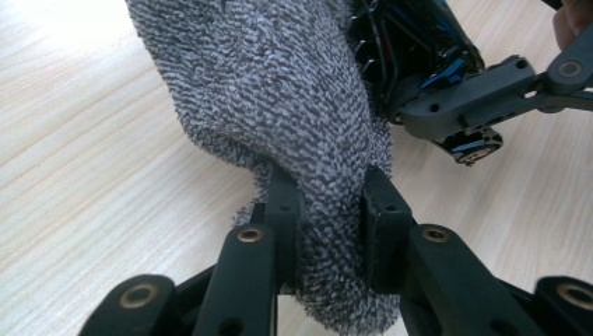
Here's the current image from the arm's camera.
How far into the scene is the spot at (141, 244), counting from the camera? 0.163 m
Tell me the distance from the viewpoint to the spot at (379, 308). 0.086 m
Of the spot at (376, 248) and the spot at (504, 161), which is a longer way from the camera? the spot at (504, 161)
What's the distance between the spot at (448, 290) and the spot at (348, 227)? 0.035 m
Between the spot at (574, 122) and the spot at (348, 227), which is nearer the lens? the spot at (348, 227)
What's the z-distance of the spot at (448, 290) from the camera? 0.052 m
Please determine how far apart the spot at (574, 122) and the spot at (141, 244) are. 0.371 m
Taking depth into account, what's the distance between the spot at (504, 161) and the spot at (376, 248)? 0.223 m
